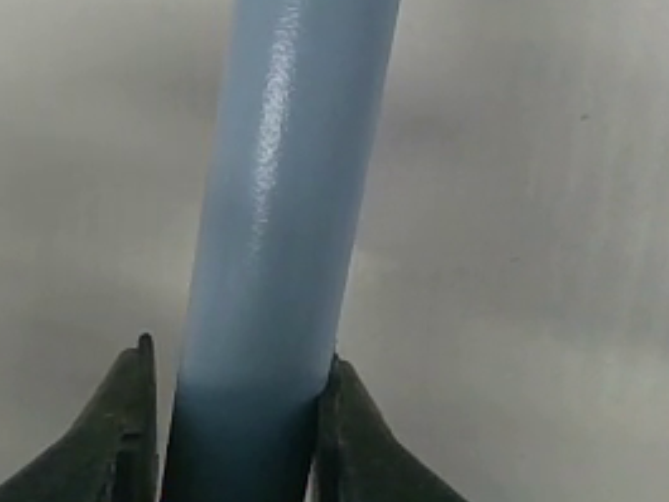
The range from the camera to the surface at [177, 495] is 119 millimeters.
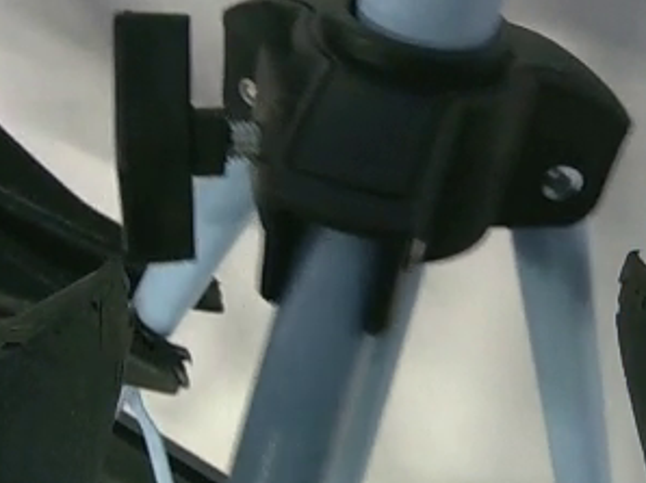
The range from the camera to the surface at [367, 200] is 100 millimeters.
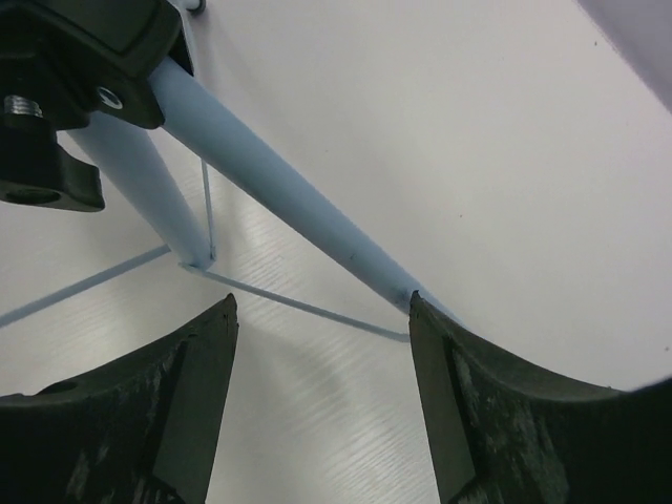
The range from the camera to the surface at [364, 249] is 140 millimeters.
